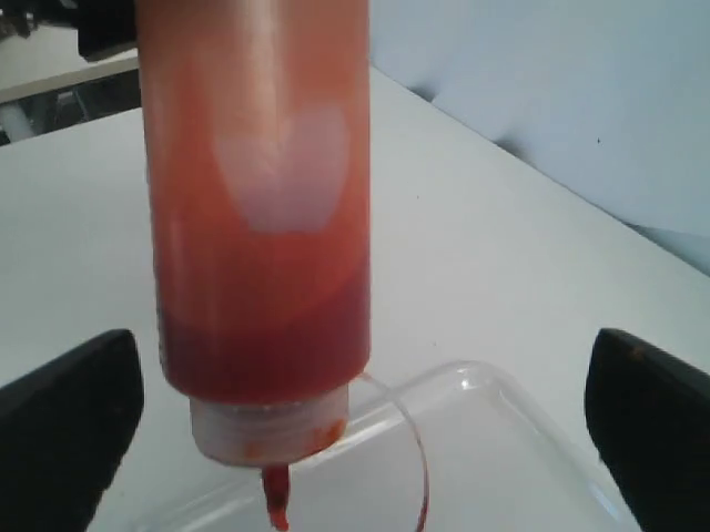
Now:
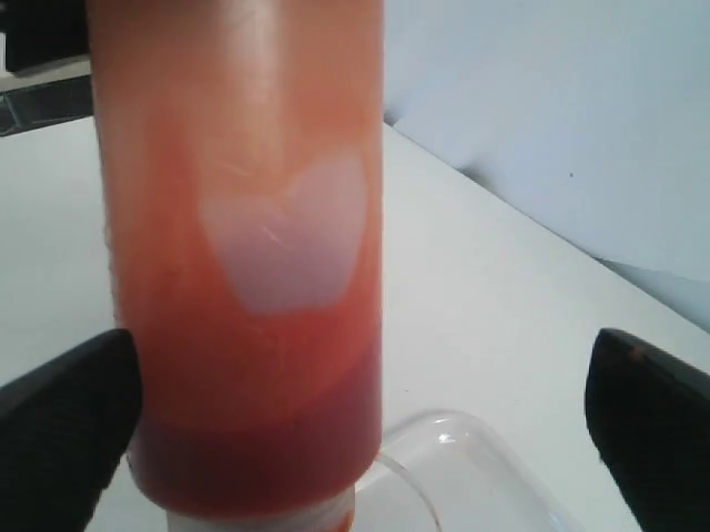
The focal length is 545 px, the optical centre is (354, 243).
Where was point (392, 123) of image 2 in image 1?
[429, 99]
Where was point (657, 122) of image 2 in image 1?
[679, 84]
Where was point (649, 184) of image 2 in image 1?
[674, 146]
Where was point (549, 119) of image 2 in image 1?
[578, 86]
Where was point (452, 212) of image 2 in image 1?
[485, 183]
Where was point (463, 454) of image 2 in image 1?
[483, 400]
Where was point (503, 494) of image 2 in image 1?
[519, 434]
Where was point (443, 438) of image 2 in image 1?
[464, 384]
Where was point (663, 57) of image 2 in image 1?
[683, 18]
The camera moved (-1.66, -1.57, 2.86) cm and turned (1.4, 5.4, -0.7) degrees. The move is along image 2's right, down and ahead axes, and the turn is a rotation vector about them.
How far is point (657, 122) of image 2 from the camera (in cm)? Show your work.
Match in image 1: (679, 84)
Lens distortion: small
Without the rotation = (679, 84) rotated by (-1.4, -5.4, 0.7) degrees = (613, 109)
Parallax in x = 613 - 657 = -44 px
Pixels from centre = 613 - 354 = 259 px
Depth = (focal length * move right - pixels from centre * move ahead) / parallax = (545 * (-1.66) - 259 * 2.86) / (-44) = (-904.7 - 740.74) / (-44) = -1645.44 / (-44) = 37.4 cm
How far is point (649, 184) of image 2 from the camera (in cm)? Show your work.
Match in image 1: (674, 146)
Lens distortion: small
Without the rotation = (674, 146) rotated by (-1.4, -5.4, 0.7) degrees = (608, 167)
Parallax in x = 608 - 649 = -41 px
Pixels from centre = 608 - 354 = 254 px
Depth = (focal length * move right - pixels from centre * move ahead) / parallax = (545 * (-1.66) - 254 * 2.86) / (-41) = (-904.7 - 726.44) / (-41) = -1631.14 / (-41) = 39.8 cm
